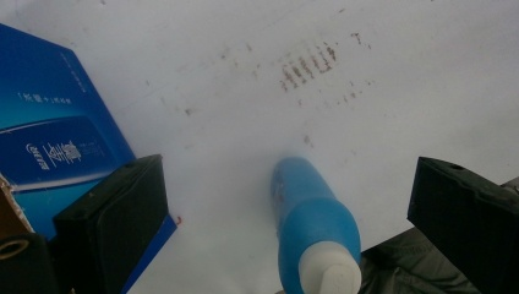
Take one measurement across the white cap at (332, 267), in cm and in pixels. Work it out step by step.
Actual size ≈ 3.0 cm
Opposite edges: (299, 267), (358, 267)
Size in the image = 358 − 299 = 59 px
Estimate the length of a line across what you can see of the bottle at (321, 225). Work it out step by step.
Actual size ≈ 4.8 cm
Opposite edges: (278, 229), (354, 222)
Size in the image = √((354 − 278)² + (229 − 222)²) = 76 px
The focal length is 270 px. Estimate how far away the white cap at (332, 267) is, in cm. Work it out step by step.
Distance from the camera = focal length × actual size / size in the image = 270 × 3.0 / 59 = 13.7 cm
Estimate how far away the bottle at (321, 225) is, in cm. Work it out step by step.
Distance from the camera = focal length × actual size / size in the image = 270 × 4.8 / 76 = 17.1 cm
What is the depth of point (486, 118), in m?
0.32
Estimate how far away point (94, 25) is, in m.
0.30
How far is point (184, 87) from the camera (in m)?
0.31
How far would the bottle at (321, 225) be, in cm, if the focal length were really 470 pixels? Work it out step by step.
Distance from the camera = focal length × actual size / size in the image = 470 × 4.8 / 76 = 29.7 cm
